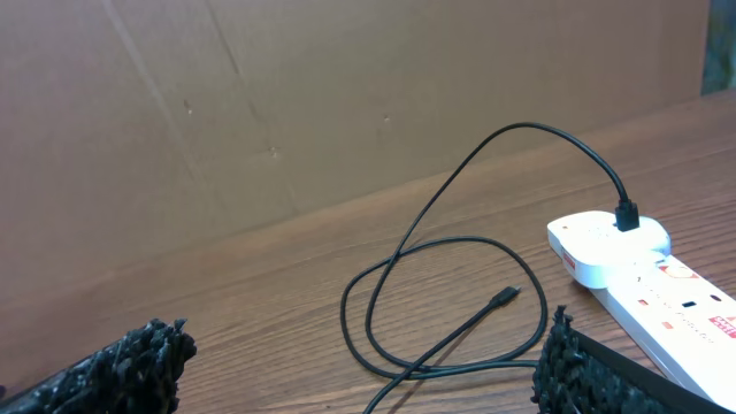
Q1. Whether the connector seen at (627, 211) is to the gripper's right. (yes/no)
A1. Yes

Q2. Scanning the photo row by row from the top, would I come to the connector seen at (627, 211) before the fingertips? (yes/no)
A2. Yes

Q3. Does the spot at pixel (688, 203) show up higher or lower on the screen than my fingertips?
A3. Higher

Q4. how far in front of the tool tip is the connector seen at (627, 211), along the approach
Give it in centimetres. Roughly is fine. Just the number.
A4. 18

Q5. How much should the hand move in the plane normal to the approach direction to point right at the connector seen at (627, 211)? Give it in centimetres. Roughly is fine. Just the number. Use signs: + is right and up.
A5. (19, -5)

